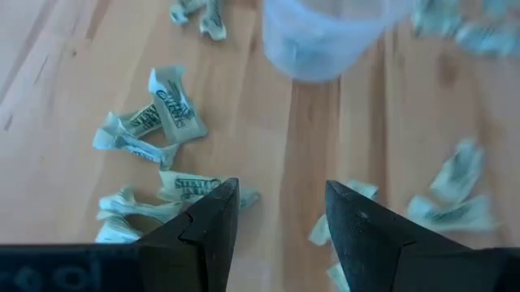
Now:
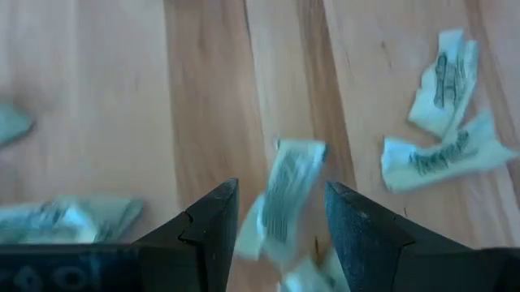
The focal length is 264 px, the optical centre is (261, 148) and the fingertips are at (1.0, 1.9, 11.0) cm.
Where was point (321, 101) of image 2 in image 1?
[377, 162]
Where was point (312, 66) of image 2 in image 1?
[374, 140]
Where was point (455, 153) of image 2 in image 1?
[458, 216]
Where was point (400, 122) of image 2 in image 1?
[426, 188]
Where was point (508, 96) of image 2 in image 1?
[502, 192]
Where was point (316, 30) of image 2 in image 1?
[380, 120]
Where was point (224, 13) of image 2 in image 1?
[326, 100]
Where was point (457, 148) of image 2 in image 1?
[461, 213]
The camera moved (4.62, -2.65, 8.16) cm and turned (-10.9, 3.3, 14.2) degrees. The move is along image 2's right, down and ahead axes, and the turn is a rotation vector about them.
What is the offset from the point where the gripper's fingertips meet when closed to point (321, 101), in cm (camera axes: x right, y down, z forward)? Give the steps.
Same point in image 1: (377, 162)
Lens distortion: small
Without the rotation = (377, 162) rotated by (10.9, -3.3, -14.2) degrees = (355, 85)
Parallax in x = 355 − 321 = 34 px
Pixels from centre = 355 − 261 = 94 px
Depth = (focal length × move right − pixels from centre × move ahead) / parallax = (264 × 4.62 − 94 × 8.16) / 34 = (1219.68 − 767.04) / 34 = 452.64 / 34 = 13.3 cm
Right of the camera = (x − centre x) × depth / focal length = (321 − 261) × 13.3 / 264 = 3.0 cm
Down from the camera = (y − centre y) × depth / focal length = (101 − 148) × 13.3 / 264 = -2.4 cm
Offset = (right, down, depth) − fingertips = (3.0, -2.4, 13.3) − (1.0, 1.9, 11.0) = (2.0, -4.3, 2.3) cm
Would the fingertips close on that exact spot? no
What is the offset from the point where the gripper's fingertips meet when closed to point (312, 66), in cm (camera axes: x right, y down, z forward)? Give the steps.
Same point in image 1: (374, 140)
Lens distortion: small
Without the rotation = (374, 140) rotated by (10.9, -3.3, -14.2) degrees = (348, 64)
Parallax in x = 348 − 312 = 36 px
Pixels from centre = 348 − 261 = 87 px
Depth = (focal length × move right − pixels from centre × move ahead) / parallax = (264 × 4.62 − 87 × 8.16) / 36 = (1219.68 − 709.92) / 36 = 509.76 / 36 = 14.2 cm
Right of the camera = (x − centre x) × depth / focal length = (312 − 261) × 14.2 / 264 = 2.7 cm
Down from the camera = (y − centre y) × depth / focal length = (66 − 148) × 14.2 / 264 = -4.4 cm
Offset = (right, down, depth) − fingertips = (2.7, -4.4, 14.2) − (1.0, 1.9, 11.0) = (1.7, -6.3, 3.2) cm
Would the fingertips close on that exact spot? no
